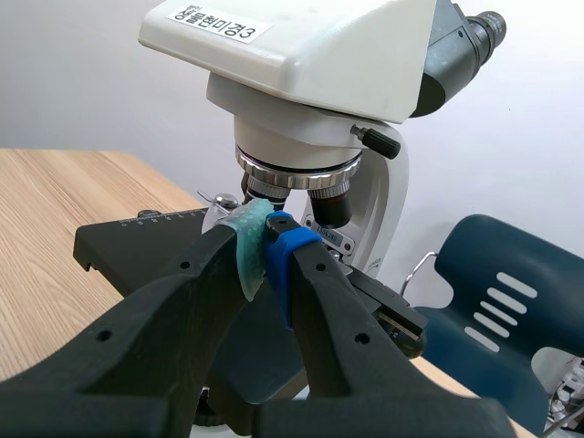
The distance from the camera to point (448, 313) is 45.9 in.
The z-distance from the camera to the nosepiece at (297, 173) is 6.6 in.
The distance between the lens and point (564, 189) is 41.4 in.
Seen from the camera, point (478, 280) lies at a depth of 41.9 in.
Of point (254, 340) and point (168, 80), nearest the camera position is point (254, 340).
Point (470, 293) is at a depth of 43.3 in.
